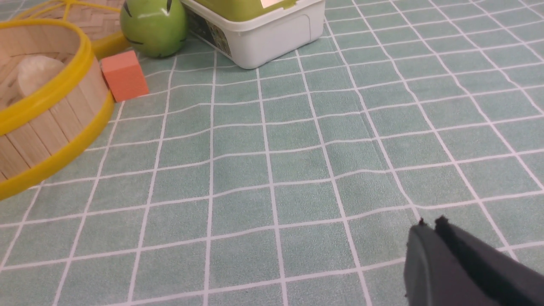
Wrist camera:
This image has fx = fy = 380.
Input: how far away is the white box @ x=264, y=36 from the camera in this shot
(in millimetres)
Output: 408
Input: which is deeper the spot at pixel x=281, y=116 or the spot at pixel x=356, y=227
Output: spot at pixel x=281, y=116
Input: Camera distance of the orange cube @ x=124, y=75, in millimetres?
Output: 394
